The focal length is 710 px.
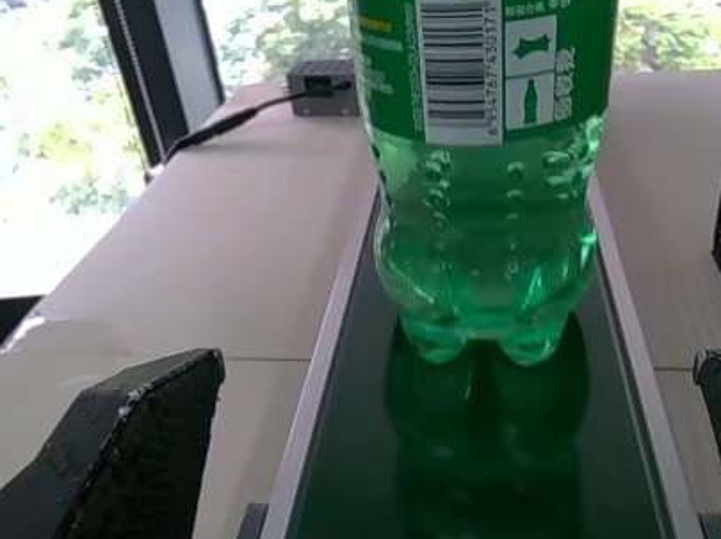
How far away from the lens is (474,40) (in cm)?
14.9

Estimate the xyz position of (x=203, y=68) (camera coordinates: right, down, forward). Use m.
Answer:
(-0.237, -0.307, 1.115)

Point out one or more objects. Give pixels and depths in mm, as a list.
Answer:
- bottle (486,125): 160 mm

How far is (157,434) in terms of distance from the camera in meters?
0.076

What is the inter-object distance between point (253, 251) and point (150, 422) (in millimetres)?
338

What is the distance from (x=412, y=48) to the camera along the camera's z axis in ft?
0.508

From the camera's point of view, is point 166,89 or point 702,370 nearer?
point 702,370

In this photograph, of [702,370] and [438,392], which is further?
[438,392]

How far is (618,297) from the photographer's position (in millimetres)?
222

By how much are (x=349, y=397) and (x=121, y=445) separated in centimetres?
13.4

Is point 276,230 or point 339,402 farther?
point 276,230

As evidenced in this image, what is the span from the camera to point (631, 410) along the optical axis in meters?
0.182

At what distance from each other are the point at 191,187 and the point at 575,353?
0.356m

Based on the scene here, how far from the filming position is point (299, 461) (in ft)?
0.592

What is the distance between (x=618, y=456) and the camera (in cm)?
17.0

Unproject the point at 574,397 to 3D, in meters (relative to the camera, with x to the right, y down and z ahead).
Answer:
(0.058, 0.035, 0.188)

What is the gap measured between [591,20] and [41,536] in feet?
0.462

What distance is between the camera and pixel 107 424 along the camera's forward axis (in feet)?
0.227
